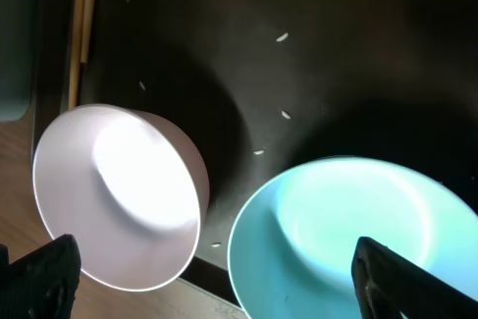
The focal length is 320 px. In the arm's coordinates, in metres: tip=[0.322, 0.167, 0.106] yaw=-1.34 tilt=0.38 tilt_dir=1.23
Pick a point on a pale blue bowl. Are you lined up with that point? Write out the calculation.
Pale blue bowl: pixel (338, 199)
Spot straight below the gripper: (258, 187)
Gap right in the picture: about 0.040 m
Gap up in the picture: about -0.016 m
Picture right, in the arm's axes = (cos(yaw), sin(yaw)) = (cos(-1.34), sin(-1.34)) = (0.229, -0.973)
Picture up, in the arm's axes = (-sin(yaw), cos(yaw)) = (0.973, 0.229)
Move = gap right * picture right + gap up * picture up = 0.040 * (0.229, -0.973) + (-0.016) * (0.973, 0.229) = (-0.006, -0.043) m
Target = tip + move = (0.322, 0.167) + (-0.006, -0.043) = (0.316, 0.124) m
Length of the move = sqrt((-0.006)^2 + (-0.043)^2) = 0.043 m
Lined up (within 0.02 m)? 0.043 >= 0.02, so no
